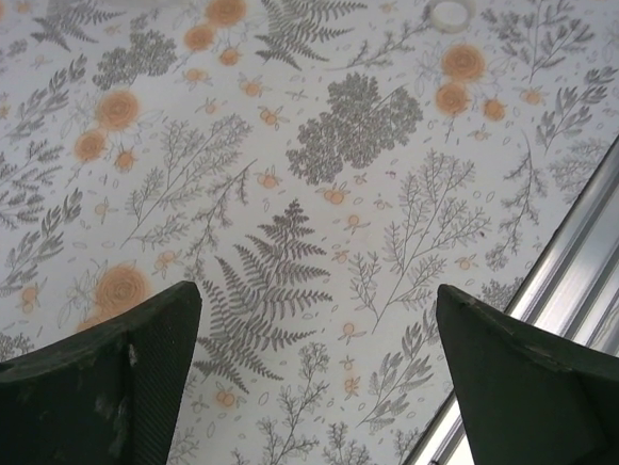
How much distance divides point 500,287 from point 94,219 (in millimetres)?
345

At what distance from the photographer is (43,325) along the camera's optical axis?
0.337m

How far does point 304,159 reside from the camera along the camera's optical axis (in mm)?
369

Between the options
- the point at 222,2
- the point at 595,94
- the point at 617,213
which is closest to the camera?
the point at 617,213

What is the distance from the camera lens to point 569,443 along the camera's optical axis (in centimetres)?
6.9

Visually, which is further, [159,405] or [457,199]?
[457,199]

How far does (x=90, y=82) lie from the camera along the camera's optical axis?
40.1 cm

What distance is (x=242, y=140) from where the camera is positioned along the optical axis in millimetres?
377

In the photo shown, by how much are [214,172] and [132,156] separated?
7.8cm

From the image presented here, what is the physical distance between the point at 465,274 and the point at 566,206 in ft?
0.350

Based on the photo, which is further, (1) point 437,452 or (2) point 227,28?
(2) point 227,28

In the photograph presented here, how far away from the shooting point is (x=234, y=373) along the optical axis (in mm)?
321

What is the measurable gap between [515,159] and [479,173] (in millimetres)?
34

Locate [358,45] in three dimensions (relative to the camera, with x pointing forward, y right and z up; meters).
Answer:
(0.399, 0.047, 0.179)

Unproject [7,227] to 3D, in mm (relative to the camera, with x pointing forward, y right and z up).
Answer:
(363, -263, 4)

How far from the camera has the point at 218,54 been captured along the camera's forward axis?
15.90 inches

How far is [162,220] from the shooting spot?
1.176 ft

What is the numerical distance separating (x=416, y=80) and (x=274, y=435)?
32.7 centimetres

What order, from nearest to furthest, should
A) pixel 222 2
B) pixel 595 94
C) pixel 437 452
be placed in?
pixel 437 452, pixel 595 94, pixel 222 2

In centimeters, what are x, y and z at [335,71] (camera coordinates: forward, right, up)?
(39.3, 2.4, 15.0)

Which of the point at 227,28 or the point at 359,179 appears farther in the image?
the point at 227,28

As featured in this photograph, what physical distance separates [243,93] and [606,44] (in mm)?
344

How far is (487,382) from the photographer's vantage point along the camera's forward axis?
0.101 m
